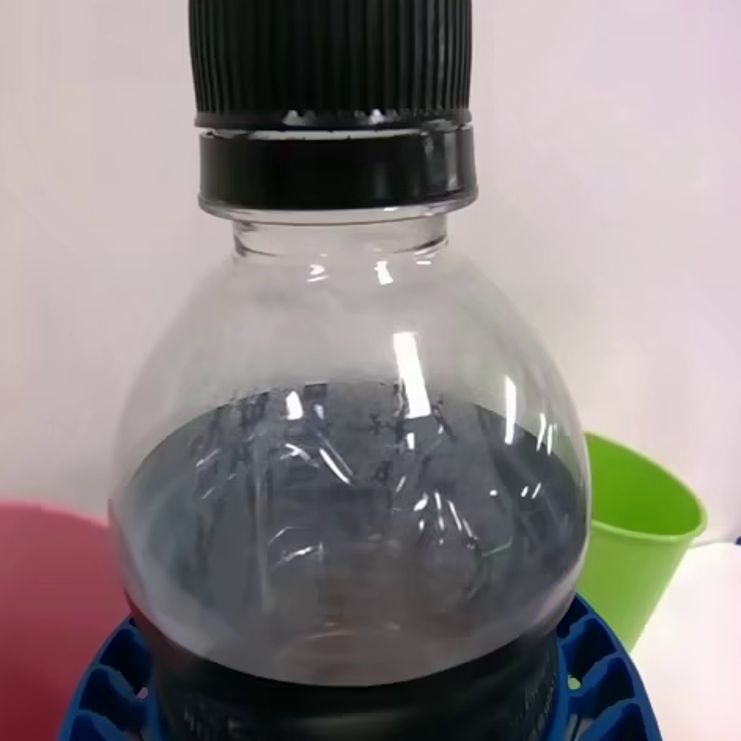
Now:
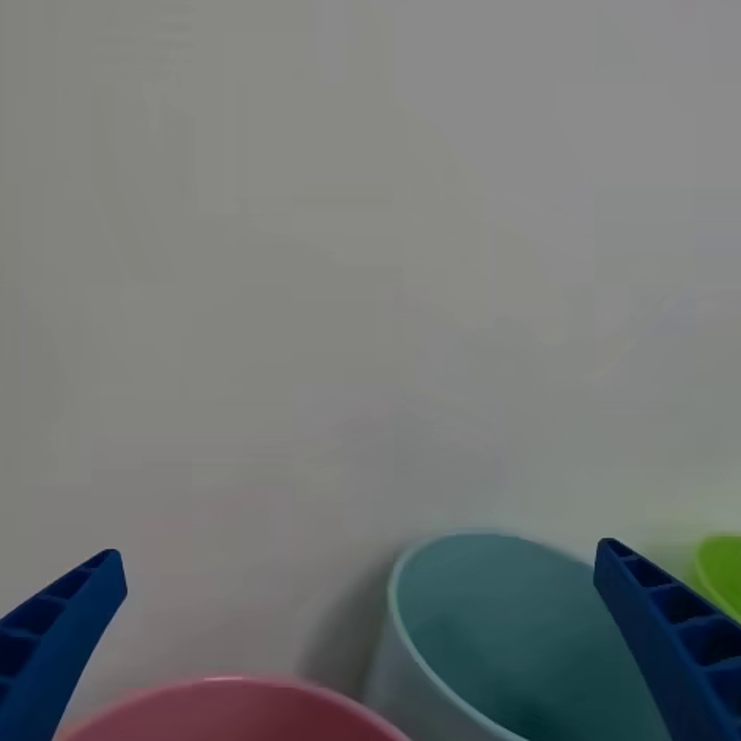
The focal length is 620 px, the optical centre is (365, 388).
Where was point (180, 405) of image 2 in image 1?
out of view
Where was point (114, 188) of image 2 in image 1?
out of view
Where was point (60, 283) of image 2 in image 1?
out of view
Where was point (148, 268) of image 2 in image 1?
out of view
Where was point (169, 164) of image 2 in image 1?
out of view
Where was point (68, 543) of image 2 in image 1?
out of view
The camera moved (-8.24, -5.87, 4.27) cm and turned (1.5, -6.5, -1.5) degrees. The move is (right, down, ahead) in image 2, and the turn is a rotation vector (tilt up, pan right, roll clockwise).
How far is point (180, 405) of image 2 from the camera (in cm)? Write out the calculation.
Same point in image 1: out of view, so can't triangulate
Estimated depth ≈ 29.9 cm
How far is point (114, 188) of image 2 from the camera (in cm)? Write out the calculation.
Same point in image 1: out of view, so can't triangulate
Estimated depth ≈ 25.8 cm
